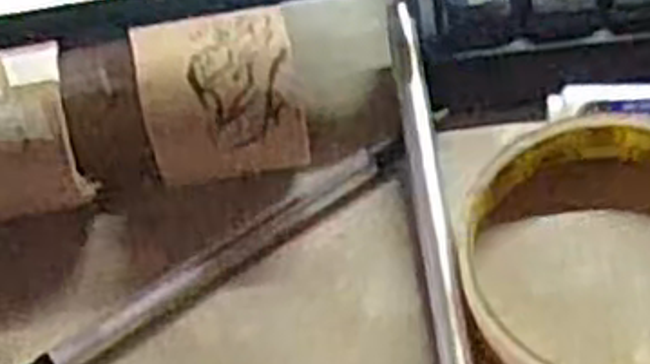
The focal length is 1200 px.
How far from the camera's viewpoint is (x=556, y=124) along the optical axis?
0.32 metres

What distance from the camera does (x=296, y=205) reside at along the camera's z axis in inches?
13.11

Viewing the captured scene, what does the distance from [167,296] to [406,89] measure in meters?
0.09

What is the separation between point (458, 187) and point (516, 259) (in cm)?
2.5

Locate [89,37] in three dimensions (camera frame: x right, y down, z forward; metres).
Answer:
(-0.065, -0.041, 0.345)

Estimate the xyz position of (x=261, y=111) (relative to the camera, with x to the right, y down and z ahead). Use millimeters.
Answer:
(-16, -18, 310)

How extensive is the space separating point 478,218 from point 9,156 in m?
0.12

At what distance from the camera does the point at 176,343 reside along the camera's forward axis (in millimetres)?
318

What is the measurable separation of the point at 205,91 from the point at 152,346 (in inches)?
2.68

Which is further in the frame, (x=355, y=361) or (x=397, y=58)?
(x=397, y=58)

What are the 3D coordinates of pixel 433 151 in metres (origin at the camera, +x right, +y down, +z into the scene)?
(0.030, -0.008, 0.329)

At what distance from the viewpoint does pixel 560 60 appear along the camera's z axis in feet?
1.11

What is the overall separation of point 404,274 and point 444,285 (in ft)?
0.05

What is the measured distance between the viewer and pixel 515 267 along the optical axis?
318 mm

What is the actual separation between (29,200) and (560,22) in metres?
0.15

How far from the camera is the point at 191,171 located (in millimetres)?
313

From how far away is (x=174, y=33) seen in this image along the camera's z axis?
31.2 centimetres

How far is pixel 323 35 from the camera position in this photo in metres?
0.35

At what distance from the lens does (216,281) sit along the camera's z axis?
1.070ft
